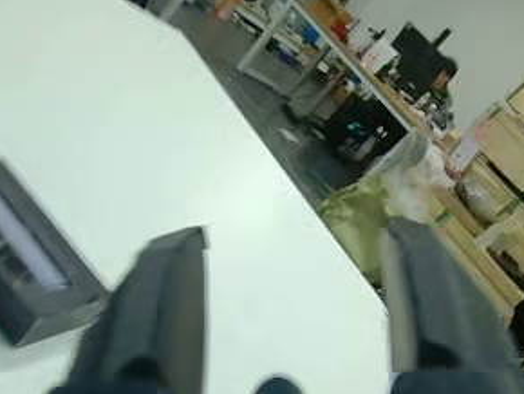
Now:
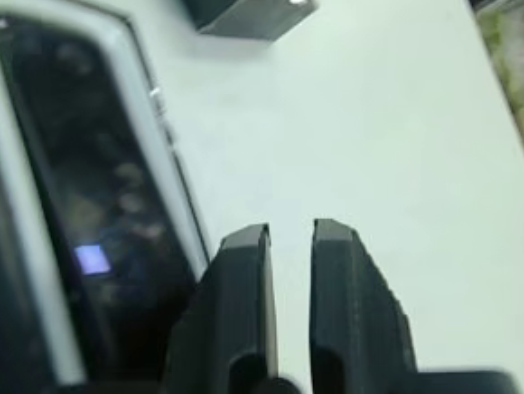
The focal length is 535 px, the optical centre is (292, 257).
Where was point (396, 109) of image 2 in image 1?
[225, 328]
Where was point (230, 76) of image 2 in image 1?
[45, 369]
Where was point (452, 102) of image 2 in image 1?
[291, 296]
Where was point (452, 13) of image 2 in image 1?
[289, 219]
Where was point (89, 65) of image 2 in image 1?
out of view
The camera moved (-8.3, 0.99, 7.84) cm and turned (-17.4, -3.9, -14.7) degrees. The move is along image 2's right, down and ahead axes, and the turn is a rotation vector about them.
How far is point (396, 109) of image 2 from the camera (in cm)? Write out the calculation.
Match in image 1: (225, 328)
Lens distortion: small
With the camera's turn undone = (225, 328) rotated by (17.4, 3.9, 14.7) degrees = (266, 151)
Parallax in x = 266 - 396 = -130 px
Pixels from centre = 266 - 292 = -26 px
Depth = (focal length * move right - pixels from centre * move ahead) / parallax = (535 * (-8.3) - (-26) * 7.84) / (-130) = (-4440.5 - (-203.84)) / (-130) = -4236.66 / (-130) = 32.6 cm
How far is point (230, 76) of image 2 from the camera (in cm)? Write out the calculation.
Match in image 1: (45, 369)
Lens distortion: small
With the camera's turn undone = (45, 369) rotated by (17.4, 3.9, 14.7) degrees = (89, 146)
Parallax in x = 89 - 230 = -141 px
Pixels from centre = 89 - 292 = -203 px
Depth = (focal length * move right - pixels from centre * move ahead) / parallax = (535 * (-8.3) - (-203) * 7.84) / (-141) = (-4440.5 - (-1591.52)) / (-141) = -2848.98 / (-141) = 20.2 cm
